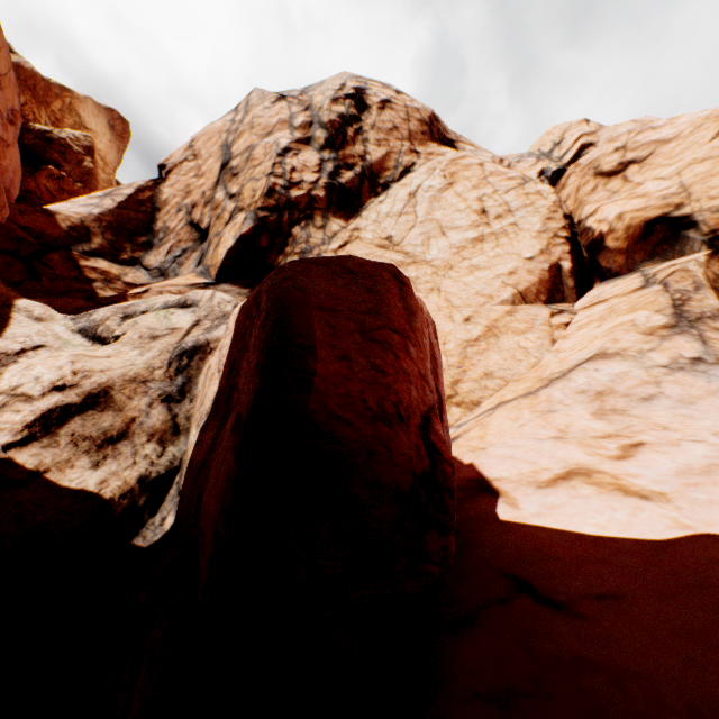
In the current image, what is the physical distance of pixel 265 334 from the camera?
2.46 meters

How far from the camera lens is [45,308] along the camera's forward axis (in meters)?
9.06

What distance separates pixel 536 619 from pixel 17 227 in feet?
72.6

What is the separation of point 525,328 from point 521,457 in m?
6.60

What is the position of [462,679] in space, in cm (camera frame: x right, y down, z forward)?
(73, 227, 255)

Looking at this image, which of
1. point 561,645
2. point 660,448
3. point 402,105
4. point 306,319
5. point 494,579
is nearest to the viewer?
point 306,319

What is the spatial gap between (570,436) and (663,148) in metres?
16.7

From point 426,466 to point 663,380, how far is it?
7.66 meters

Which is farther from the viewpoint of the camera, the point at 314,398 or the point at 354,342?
the point at 354,342

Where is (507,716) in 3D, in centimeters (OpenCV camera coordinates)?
(93, 226, 227)

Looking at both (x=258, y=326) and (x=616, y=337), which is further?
(x=616, y=337)

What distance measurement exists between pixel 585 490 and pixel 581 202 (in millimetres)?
17759

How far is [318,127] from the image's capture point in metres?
19.1

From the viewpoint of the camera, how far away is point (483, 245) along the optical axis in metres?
15.2

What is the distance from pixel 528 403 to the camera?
7828mm

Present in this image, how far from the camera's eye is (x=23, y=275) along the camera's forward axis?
14992 mm

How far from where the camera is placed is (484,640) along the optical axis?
2.79 meters

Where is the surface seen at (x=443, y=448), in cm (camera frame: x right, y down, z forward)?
(58, 61, 247)

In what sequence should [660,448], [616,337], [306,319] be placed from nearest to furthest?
[306,319]
[660,448]
[616,337]

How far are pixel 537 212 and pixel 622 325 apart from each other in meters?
9.30

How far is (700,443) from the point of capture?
5203mm

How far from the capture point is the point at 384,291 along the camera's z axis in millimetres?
3172

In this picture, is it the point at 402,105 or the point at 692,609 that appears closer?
the point at 692,609
